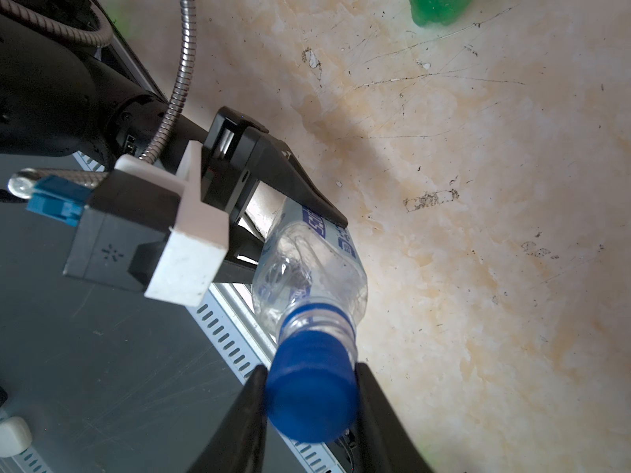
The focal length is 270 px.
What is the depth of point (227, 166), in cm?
16.9
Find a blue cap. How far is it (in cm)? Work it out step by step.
Pixel: (310, 388)
Opposite edges: (265, 386), (356, 386)
Size in pixels = 356 - 265 = 91 px
Actual size ~ 2.6 cm
Distance = focal length * actual size / size in pixels = 270 * 2.6 / 91 = 7.7 cm
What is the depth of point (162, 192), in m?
0.118
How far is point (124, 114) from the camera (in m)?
0.169
